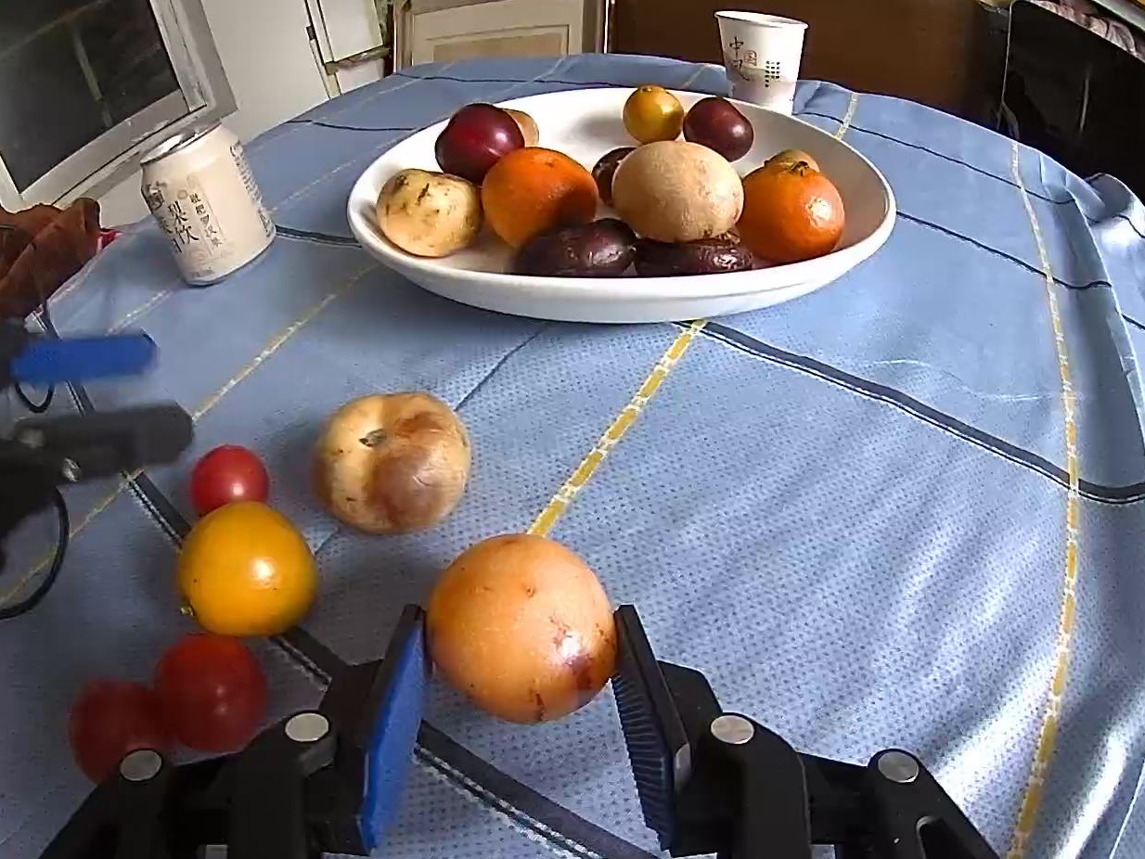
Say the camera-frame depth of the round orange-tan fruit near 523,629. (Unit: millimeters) 105 mm
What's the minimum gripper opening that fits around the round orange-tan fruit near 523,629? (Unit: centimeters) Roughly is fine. 4 cm
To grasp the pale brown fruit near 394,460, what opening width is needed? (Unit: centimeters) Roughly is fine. 4 cm
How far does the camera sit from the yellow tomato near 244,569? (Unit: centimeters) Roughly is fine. 13 cm
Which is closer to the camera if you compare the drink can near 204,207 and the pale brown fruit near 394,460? the pale brown fruit
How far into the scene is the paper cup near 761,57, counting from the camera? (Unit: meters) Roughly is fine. 0.31 m
